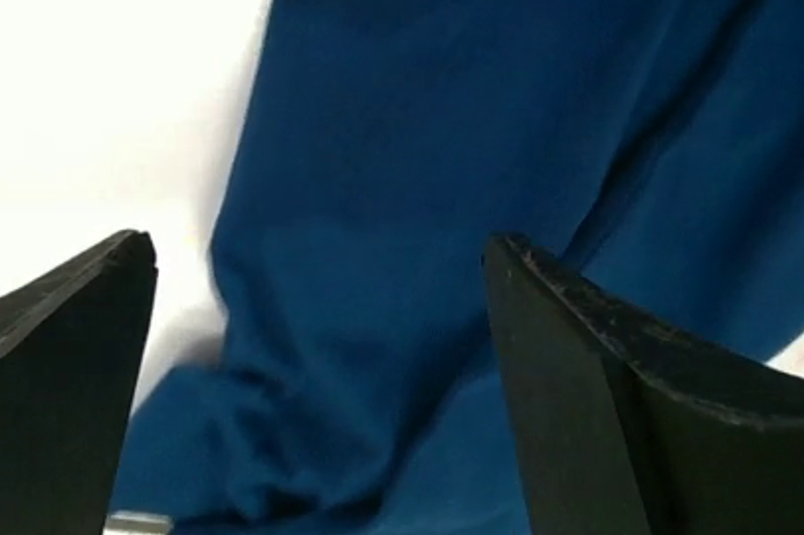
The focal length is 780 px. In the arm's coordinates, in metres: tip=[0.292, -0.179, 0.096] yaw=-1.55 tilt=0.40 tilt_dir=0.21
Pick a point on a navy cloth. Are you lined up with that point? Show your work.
Navy cloth: pixel (624, 0)
Going straight down, the gripper lands at: (348, 80)
Gap right in the image ≈ 0.073 m
Gap up in the image ≈ 0.025 m
Image right, in the arm's axes = (cos(yaw), sin(yaw)) = (cos(-1.55), sin(-1.55)) = (0.021, -1.000)
Image up, in the arm's axes = (-sin(yaw), cos(yaw)) = (1.000, 0.021)
Move = gap right × image right + gap up × image up = 0.073 × (0.021, -1.000) + 0.025 × (1.000, 0.021) = (0.027, -0.072) m
Goal = tip + move = (0.292, -0.179) + (0.027, -0.072) = (0.319, -0.251) m
Length of the move = √(0.027² + (-0.072)²) = 0.077 m
Lined up (within 0.02 m)? 0.077 ≥ 0.02, so no
